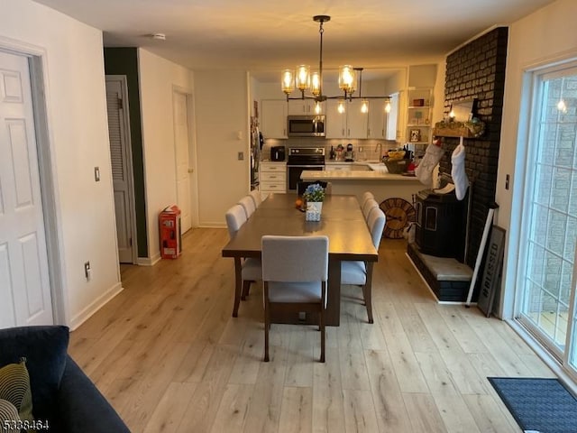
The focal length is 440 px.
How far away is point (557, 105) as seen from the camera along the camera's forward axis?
10.2 feet

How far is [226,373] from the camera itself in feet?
9.28

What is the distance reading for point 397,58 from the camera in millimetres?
5387

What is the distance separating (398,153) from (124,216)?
376 centimetres

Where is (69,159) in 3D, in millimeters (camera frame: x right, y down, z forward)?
(-1702, -446, 3453)

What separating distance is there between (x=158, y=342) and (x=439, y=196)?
9.72 feet

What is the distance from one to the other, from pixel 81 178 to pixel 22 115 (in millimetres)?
740

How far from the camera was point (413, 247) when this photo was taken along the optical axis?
5.08 metres

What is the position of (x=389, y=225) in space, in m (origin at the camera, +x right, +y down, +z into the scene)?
(1.42, 0.13, 6.22)

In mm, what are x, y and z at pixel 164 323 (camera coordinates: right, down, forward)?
(-999, 861, 3574)

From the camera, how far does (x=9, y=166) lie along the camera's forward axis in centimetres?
286

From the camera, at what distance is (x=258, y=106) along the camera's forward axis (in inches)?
334

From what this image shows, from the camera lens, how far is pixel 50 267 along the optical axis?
3316 mm

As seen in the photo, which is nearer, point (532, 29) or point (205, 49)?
point (532, 29)

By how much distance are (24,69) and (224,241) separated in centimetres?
353

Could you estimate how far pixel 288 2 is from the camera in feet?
9.70

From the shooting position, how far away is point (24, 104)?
9.86ft

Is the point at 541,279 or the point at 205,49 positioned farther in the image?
the point at 205,49

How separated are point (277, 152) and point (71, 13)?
5.68m

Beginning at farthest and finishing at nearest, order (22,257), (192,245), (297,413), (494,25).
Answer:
(192,245)
(494,25)
(22,257)
(297,413)

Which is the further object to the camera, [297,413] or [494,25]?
[494,25]

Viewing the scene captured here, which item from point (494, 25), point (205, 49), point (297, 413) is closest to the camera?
point (297, 413)

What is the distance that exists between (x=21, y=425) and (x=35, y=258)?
6.71 ft
